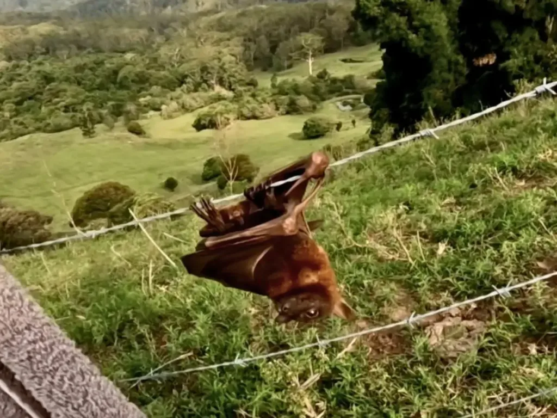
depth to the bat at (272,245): 64.3 in.
